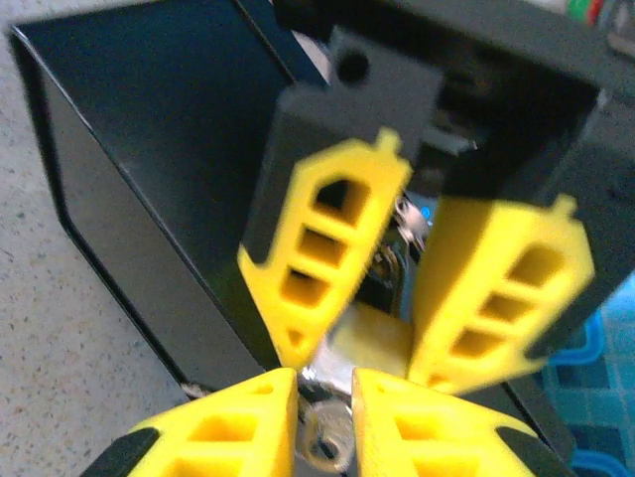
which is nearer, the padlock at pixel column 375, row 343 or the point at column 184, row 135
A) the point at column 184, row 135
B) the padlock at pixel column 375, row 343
B
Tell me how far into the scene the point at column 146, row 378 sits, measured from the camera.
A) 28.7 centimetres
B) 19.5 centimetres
A
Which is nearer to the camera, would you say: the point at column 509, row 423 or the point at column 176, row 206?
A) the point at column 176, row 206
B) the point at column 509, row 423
B
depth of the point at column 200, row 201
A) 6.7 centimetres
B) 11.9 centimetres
B
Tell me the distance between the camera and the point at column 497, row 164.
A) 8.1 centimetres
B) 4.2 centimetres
A
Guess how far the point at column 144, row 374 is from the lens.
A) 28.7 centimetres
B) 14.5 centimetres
A
